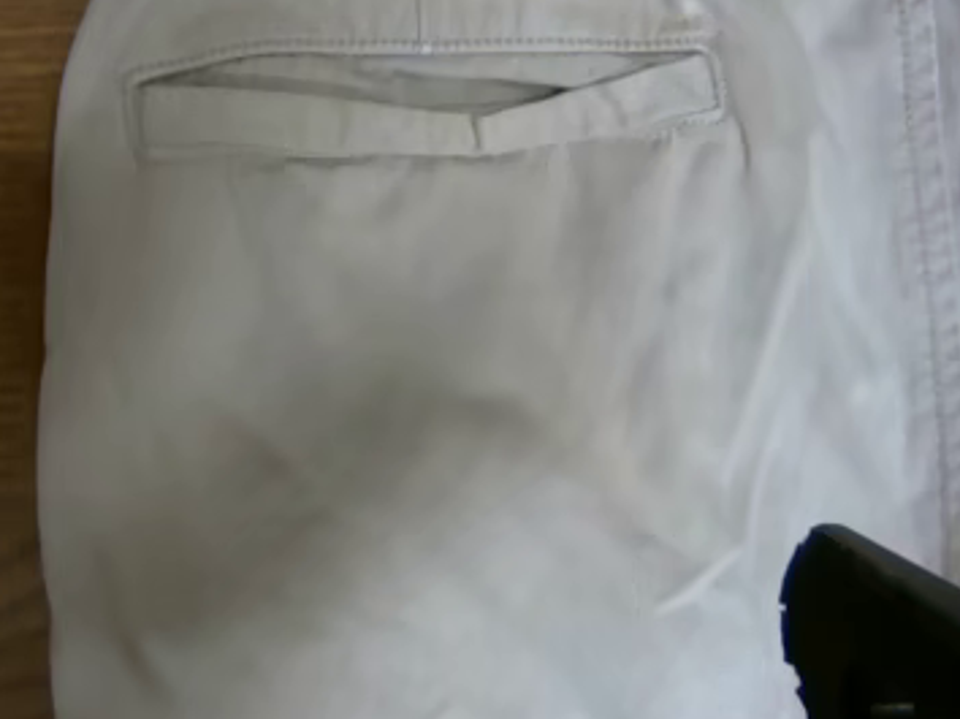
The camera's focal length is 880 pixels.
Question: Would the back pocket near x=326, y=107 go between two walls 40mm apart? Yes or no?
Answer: Yes

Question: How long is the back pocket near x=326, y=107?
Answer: 15.6cm

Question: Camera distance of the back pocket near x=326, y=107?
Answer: 22.8cm

